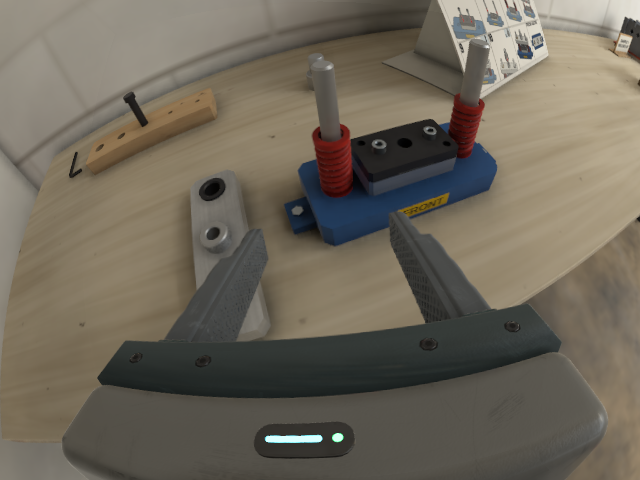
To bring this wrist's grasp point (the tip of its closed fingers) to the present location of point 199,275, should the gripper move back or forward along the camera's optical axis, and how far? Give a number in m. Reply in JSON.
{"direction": "forward", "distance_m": 0.058}

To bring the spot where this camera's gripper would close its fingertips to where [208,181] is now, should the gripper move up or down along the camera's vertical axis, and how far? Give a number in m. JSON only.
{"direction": "up", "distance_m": 0.064}

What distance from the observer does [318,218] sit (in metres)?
0.273

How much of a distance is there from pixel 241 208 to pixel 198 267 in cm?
7.8

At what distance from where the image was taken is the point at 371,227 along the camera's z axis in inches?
11.20

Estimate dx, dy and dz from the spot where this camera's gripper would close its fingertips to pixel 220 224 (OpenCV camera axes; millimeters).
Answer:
(-99, -12, 68)

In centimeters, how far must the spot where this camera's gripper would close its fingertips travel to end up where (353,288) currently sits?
7.7

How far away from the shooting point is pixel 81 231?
356mm

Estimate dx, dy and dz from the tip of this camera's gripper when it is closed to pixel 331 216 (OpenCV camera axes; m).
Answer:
(0.006, -0.019, 0.064)

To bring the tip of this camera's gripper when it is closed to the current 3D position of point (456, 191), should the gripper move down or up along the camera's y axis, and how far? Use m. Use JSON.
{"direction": "up", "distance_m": 0.047}

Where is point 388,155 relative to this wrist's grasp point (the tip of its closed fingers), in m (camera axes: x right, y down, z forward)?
(0.058, -0.075, 0.057)

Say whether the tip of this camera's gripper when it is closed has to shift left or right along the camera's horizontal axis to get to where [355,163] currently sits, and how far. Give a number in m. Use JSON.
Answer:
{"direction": "right", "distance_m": 0.030}

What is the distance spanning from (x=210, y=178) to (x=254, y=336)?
0.192 meters

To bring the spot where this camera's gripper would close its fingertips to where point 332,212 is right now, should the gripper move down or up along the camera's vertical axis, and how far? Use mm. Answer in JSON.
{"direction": "up", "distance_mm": 23}

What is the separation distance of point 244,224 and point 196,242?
5.2 centimetres

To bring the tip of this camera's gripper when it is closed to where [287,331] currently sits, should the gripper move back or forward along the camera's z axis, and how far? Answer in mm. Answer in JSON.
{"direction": "forward", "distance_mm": 43}

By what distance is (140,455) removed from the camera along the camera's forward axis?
0.143 ft

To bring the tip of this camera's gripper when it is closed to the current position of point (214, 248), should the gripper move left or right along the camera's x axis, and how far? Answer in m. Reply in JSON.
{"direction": "left", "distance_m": 0.102}

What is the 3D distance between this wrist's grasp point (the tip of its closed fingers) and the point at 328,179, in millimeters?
77

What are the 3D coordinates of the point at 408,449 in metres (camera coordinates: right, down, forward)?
(0.016, 0.037, 0.043)
